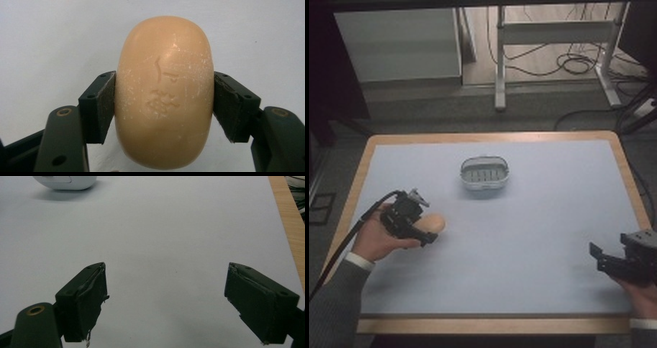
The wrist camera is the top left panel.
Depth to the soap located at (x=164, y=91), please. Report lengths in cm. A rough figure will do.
8
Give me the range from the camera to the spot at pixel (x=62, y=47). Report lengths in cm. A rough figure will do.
16
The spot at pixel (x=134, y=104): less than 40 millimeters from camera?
No.
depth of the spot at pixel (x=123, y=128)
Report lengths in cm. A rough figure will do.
9
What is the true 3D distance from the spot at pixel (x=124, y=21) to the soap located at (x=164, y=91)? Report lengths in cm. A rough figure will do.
12
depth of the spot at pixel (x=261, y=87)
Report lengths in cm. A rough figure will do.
16
